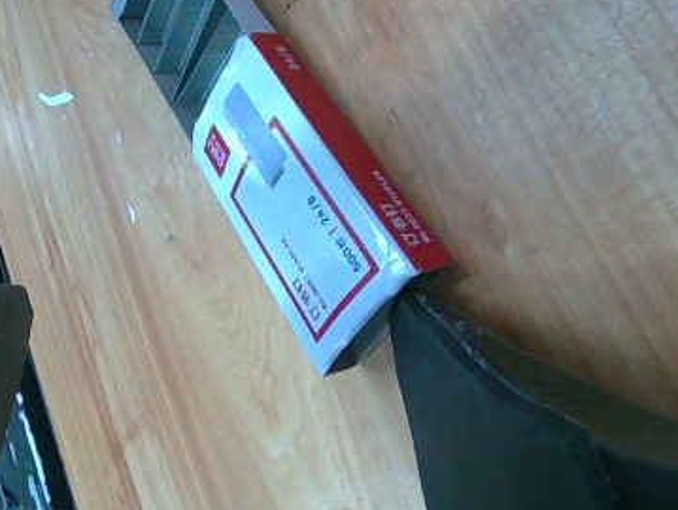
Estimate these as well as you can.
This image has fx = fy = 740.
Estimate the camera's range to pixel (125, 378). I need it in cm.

26 centimeters

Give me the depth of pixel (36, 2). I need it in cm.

27 centimeters

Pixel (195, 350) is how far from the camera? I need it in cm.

22 centimeters

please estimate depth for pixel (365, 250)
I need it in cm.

15 centimeters

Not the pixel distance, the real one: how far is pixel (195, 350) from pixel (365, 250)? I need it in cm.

10 centimeters

